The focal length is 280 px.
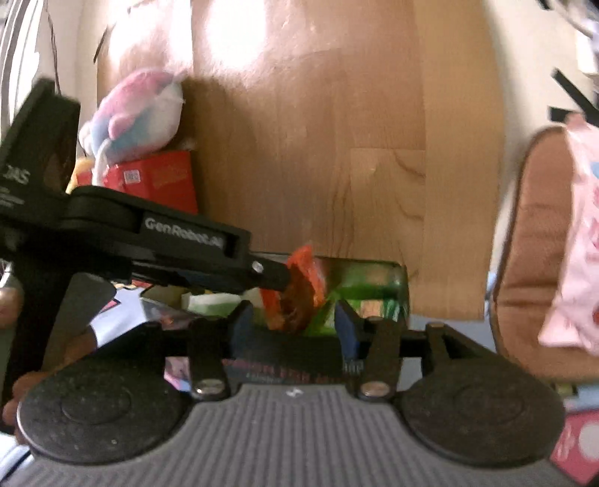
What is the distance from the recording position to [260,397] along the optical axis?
5.4 cm

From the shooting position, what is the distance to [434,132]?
0.252 m

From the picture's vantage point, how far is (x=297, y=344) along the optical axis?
156 millimetres

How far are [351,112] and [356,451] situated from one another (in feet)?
1.016

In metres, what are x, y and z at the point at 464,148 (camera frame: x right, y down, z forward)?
(0.182, -0.097, 0.243)

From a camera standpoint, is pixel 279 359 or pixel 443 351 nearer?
pixel 443 351

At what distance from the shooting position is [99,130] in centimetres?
28.4

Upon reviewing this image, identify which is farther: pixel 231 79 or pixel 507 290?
pixel 231 79

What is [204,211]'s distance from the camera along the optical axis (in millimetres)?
434

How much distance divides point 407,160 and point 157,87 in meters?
0.330

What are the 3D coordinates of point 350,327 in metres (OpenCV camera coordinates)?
(0.022, 0.033, 0.101)

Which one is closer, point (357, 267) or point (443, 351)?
point (443, 351)

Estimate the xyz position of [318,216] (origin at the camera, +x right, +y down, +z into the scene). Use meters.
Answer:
(0.034, -0.031, 0.357)

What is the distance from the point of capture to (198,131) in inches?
15.36

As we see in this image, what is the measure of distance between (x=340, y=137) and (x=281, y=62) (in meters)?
0.123

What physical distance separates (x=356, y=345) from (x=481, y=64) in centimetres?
29.9

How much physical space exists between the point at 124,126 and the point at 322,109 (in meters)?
0.243

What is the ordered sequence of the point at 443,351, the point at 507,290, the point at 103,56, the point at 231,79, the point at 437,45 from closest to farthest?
the point at 443,351, the point at 437,45, the point at 507,290, the point at 231,79, the point at 103,56

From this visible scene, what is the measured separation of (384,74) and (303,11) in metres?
0.131

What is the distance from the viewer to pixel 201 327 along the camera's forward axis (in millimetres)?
88

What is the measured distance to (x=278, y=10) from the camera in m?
0.265

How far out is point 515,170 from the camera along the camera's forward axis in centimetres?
23.1

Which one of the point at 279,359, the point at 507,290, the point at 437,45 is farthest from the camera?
the point at 507,290
